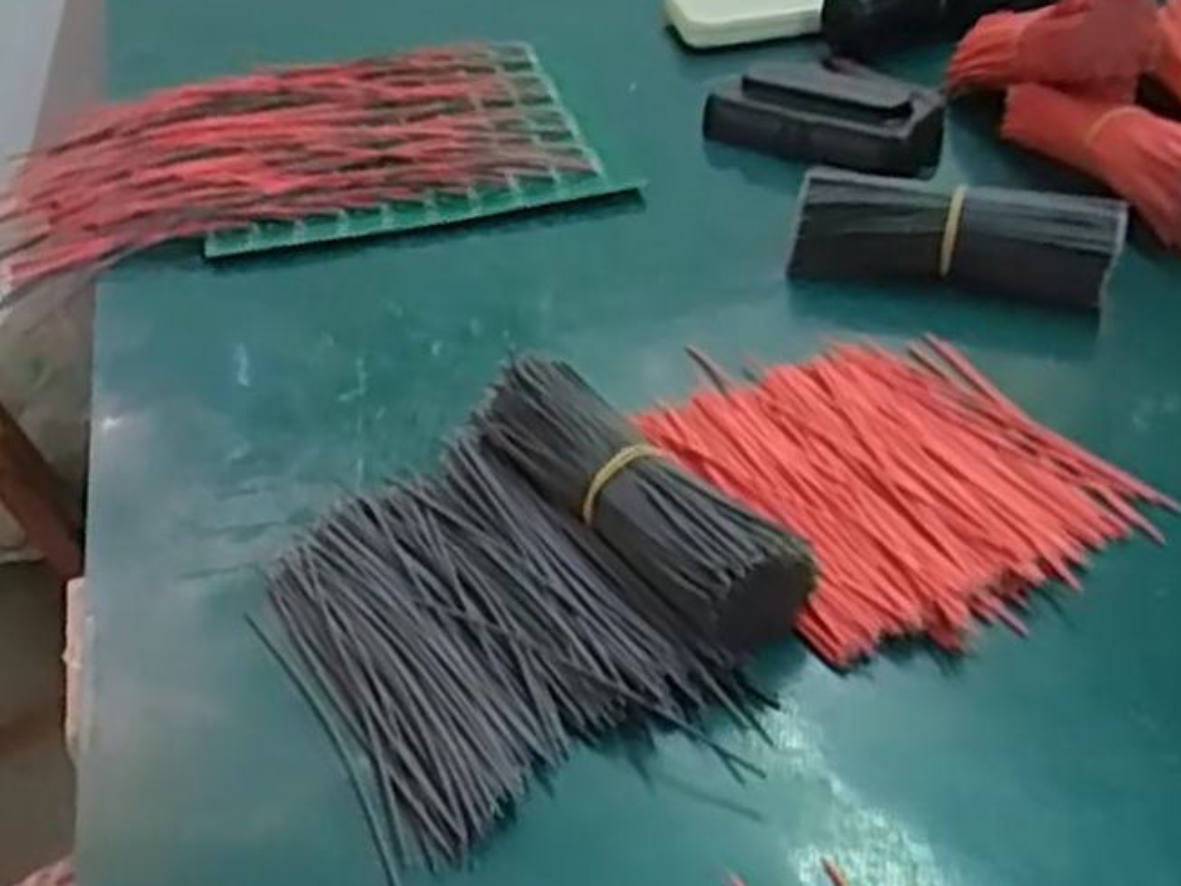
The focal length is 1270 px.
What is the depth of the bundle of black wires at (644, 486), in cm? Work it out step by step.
Opposite edges: (490, 390), (795, 619)
Real span: about 11.3 cm
Span in pixels = sqrt((795 - 490)^2 + (619 - 390)^2) = 381 px
Depth = focal length * real span / span in pixels = 1270 * 11.3 / 381 = 37.7 cm
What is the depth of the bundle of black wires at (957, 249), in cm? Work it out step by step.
Opposite edges: (797, 220), (1118, 258)
Real span: about 12.4 cm
Span in pixels = sqrt((1118 - 797)^2 + (258 - 220)^2) = 323 px
Depth = focal length * real span / span in pixels = 1270 * 12.4 / 323 = 48.8 cm
